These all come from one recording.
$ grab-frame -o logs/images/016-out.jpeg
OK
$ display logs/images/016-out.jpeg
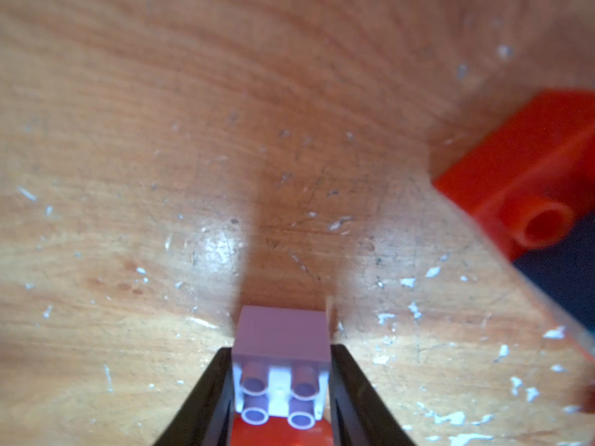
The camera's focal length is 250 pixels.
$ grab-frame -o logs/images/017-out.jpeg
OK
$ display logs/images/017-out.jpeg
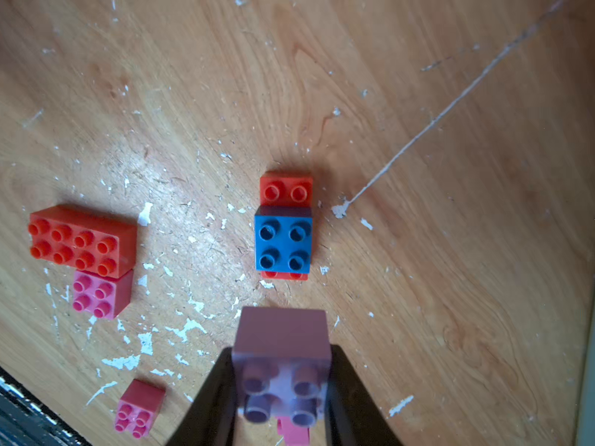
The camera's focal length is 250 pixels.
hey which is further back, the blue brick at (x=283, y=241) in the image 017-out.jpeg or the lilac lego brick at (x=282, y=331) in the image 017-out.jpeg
blue brick
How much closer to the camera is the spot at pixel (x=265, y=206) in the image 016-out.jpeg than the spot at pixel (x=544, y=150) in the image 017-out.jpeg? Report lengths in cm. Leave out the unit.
7.9
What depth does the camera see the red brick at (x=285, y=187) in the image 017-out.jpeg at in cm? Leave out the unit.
14.8
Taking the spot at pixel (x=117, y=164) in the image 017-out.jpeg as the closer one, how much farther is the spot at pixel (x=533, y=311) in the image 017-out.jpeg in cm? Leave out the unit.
2.6
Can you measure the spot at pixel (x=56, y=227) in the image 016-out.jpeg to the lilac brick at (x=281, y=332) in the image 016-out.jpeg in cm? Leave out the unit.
8.7
